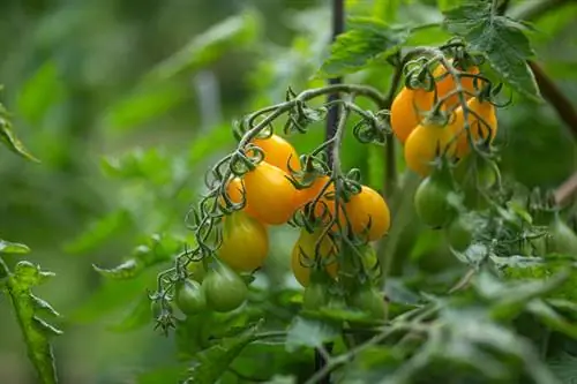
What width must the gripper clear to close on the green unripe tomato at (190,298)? Approx. 1.5 cm
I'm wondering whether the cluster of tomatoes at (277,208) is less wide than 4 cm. Nope
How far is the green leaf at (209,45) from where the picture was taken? Approx. 112.4 cm
